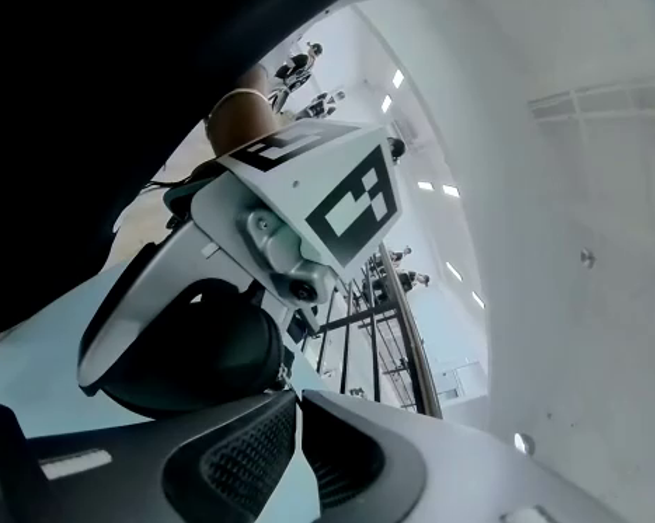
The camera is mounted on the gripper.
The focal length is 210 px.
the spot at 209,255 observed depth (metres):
0.107
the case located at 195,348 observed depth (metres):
0.095
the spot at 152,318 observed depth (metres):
0.092
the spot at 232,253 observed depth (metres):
0.113
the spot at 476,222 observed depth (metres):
2.688
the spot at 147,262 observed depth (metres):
0.090
